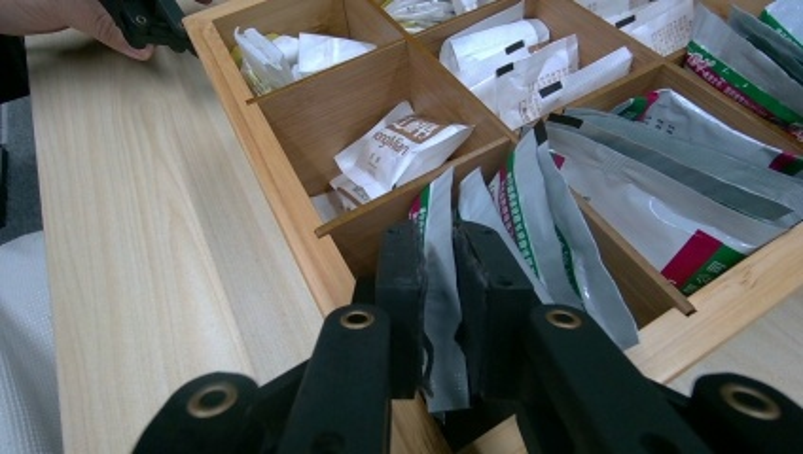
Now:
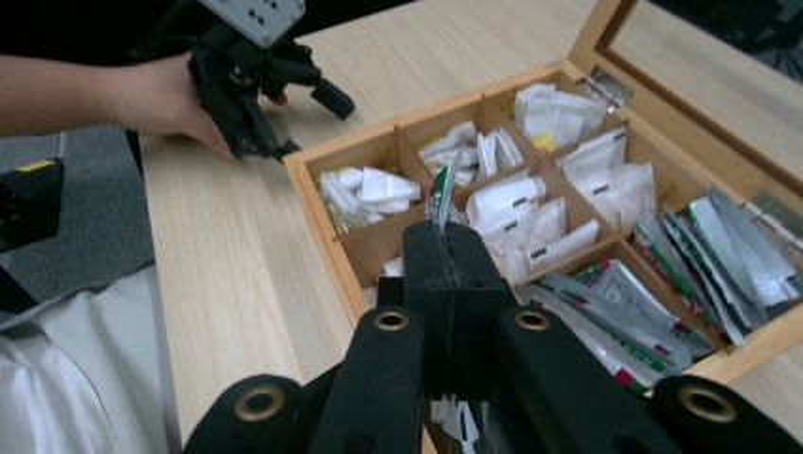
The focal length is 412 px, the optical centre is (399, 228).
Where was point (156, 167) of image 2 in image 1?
[47, 87]
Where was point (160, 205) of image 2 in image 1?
[49, 129]
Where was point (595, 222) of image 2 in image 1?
[626, 48]
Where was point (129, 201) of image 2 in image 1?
hidden
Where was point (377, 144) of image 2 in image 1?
[316, 0]
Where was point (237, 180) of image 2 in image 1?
[151, 92]
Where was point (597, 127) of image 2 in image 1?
out of view
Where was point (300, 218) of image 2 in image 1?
[231, 127]
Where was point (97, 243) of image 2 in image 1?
hidden
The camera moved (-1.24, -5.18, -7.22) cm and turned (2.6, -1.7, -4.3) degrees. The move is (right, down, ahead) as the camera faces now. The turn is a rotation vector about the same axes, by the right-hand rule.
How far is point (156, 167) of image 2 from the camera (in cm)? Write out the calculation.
In image 1: (47, 87)
Lens distortion: small
Corrected for the turn = (47, 87) rotated by (-2.6, 1.7, 4.3) degrees = (83, 86)
Shift in y = 86 - 167 = -81 px
Pixels from centre = 86 - 228 = -142 px
Depth = (focal length * move down - pixels from centre * move ahead) / shift = (412 * (-5.18) - (-142) * (-7.22)) / (-81) = (-2134.16 - 1025.24) / (-81) = -3159.4 / (-81) = 39.0 cm
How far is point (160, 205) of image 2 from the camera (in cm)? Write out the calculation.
In image 1: (49, 129)
Lens distortion: small
Corrected for the turn = (49, 129) rotated by (-2.6, 1.7, 4.3) degrees = (81, 126)
Shift in x = 81 - 160 = -79 px
Pixels from centre = 81 - 399 = -318 px
Depth = (focal length * move right - pixels from centre * move ahead) / shift = (412 * (-1.24) - (-318) * (-7.22)) / (-79) = (-510.88 - 2295.96) / (-79) = -2806.84 / (-79) = 35.5 cm
